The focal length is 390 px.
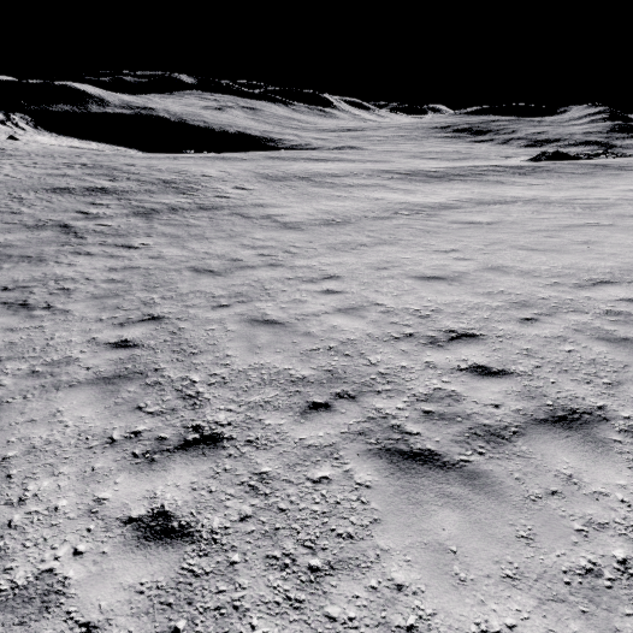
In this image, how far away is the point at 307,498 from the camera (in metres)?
3.54

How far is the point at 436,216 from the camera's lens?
1705 cm

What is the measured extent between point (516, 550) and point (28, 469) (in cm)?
475

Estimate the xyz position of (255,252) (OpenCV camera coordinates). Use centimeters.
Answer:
(-189, -206, 1226)

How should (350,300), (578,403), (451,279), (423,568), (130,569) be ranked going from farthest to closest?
(451,279) → (350,300) → (578,403) → (130,569) → (423,568)

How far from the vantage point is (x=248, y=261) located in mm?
11305

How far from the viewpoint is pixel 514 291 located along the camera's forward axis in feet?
25.2

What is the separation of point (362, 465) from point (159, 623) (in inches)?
77.3

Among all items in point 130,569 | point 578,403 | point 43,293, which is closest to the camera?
point 130,569

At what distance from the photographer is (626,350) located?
17.2 ft

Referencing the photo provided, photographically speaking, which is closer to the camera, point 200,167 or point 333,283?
point 333,283

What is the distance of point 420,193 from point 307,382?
22.9m

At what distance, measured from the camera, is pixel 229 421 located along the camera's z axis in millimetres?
4682

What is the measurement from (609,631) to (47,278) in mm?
12377

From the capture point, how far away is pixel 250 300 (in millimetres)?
8367

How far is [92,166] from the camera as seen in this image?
30311 millimetres

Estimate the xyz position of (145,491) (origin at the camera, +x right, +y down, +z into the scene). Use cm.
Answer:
(-162, 166, 384)

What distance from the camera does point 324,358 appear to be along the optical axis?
19.2 ft

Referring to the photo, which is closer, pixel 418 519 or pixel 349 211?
pixel 418 519

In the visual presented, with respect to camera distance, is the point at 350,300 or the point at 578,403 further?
the point at 350,300

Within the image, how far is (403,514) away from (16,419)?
4860 millimetres

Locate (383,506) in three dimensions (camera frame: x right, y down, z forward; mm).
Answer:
(590, 1641, 3374)

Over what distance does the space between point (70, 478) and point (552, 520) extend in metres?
4.52
